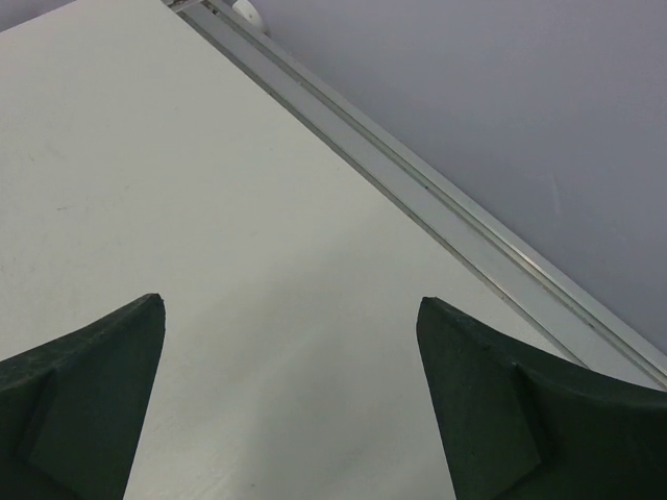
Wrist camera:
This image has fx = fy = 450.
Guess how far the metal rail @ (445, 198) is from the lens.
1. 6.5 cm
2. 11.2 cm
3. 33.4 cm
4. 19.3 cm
3
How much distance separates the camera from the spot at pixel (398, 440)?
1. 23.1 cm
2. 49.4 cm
1
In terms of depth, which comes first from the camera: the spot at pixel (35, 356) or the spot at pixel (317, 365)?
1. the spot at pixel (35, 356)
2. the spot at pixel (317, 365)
1
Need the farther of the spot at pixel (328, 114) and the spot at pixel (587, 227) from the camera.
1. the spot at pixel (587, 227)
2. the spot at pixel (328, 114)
2
